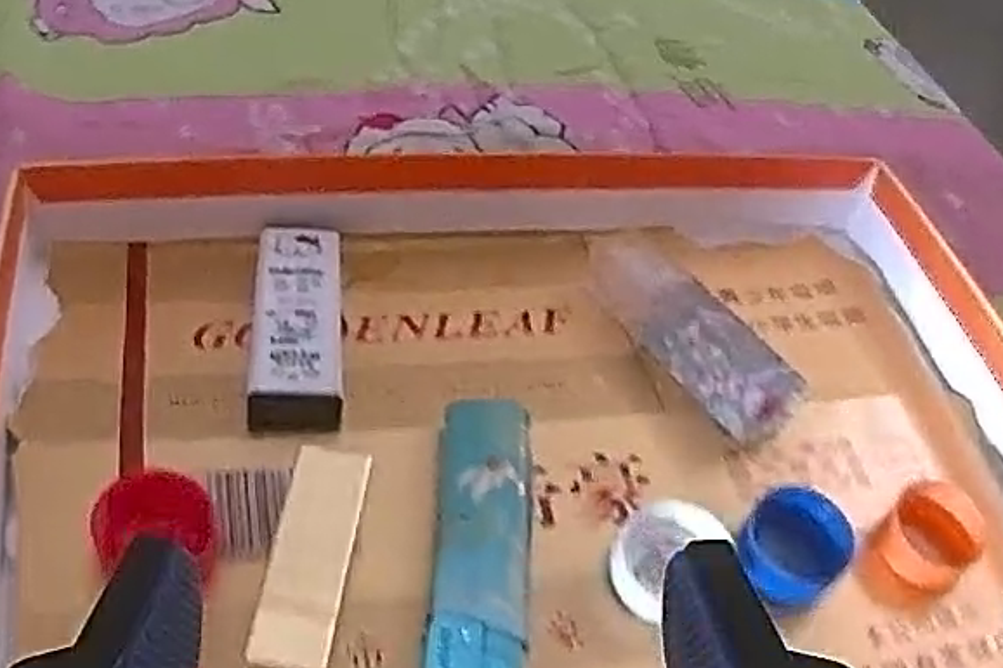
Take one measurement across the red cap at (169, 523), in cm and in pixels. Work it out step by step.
Real span ≈ 3.0 cm
Edge pixels: (90, 512), (216, 530)
Span in the image = √((216 − 90)² + (530 − 512)²) = 127 px
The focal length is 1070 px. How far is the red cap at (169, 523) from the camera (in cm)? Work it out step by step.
Depth = focal length × real span ÷ span in the image = 1070 × 3.0 ÷ 127 = 25.3 cm
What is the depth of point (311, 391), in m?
0.274
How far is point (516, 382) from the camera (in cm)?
30.5
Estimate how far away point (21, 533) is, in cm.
24.6
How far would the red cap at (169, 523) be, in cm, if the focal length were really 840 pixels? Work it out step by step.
Depth = focal length × real span ÷ span in the image = 840 × 3.0 ÷ 127 = 19.8 cm
